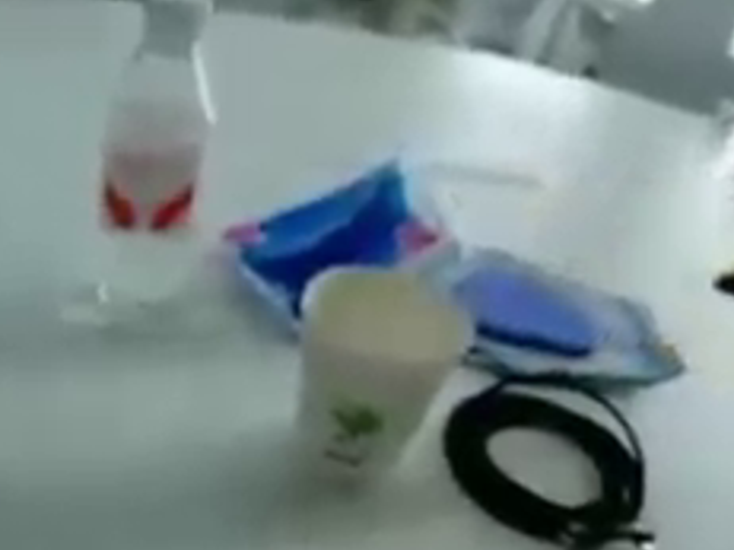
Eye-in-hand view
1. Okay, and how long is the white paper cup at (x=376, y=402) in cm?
9.0 cm or so.
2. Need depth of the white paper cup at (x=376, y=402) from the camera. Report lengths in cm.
The camera is 27.7 cm from the white paper cup at (x=376, y=402).
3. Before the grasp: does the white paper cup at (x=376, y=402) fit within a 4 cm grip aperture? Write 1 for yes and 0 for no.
0
